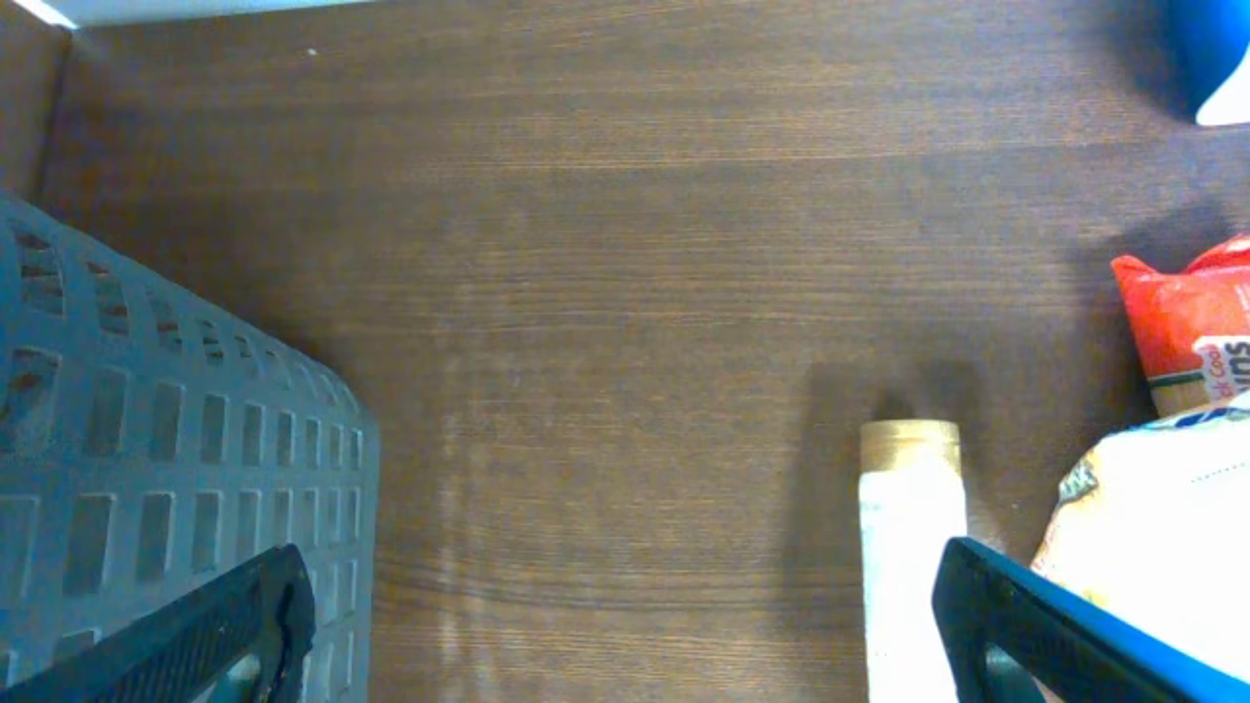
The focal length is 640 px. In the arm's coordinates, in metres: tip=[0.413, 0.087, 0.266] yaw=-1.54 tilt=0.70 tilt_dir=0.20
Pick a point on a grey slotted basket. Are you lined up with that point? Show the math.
Grey slotted basket: at (188, 438)
Where the gripper would land, going straight down: (693, 523)
Error right in the picture ≈ -0.166 m
Error up in the picture ≈ 0.030 m
Picture right, in the arm's axes = (cos(yaw), sin(yaw)) = (cos(-1.54), sin(-1.54)) = (0.031, -1.000)
Picture up, in the arm's axes = (-sin(yaw), cos(yaw)) = (1.000, 0.031)
Move = error right × picture right + error up × picture up = -0.166 × (0.031, -1.000) + 0.030 × (1.000, 0.031) = (0.025, 0.167) m
New position = tip + move = (0.413, 0.087) + (0.025, 0.167) = (0.438, 0.254) m
Distance to move = √(0.025² + 0.167²) = 0.169 m
Lined up (within 0.02 m)? 0.169 ≥ 0.02, so no
